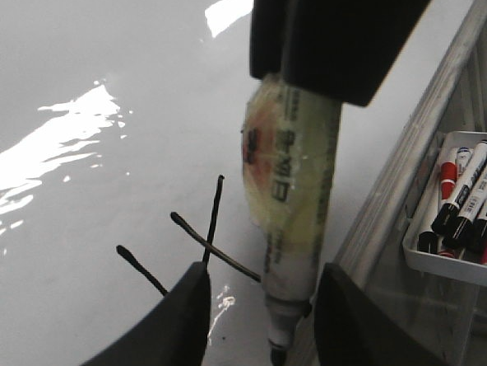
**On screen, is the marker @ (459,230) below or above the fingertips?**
The marker @ (459,230) appears above the fingertips in the image.

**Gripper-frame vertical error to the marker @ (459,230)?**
You'd move 10.8 cm down.

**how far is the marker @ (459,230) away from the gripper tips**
32.0 cm, roughly.

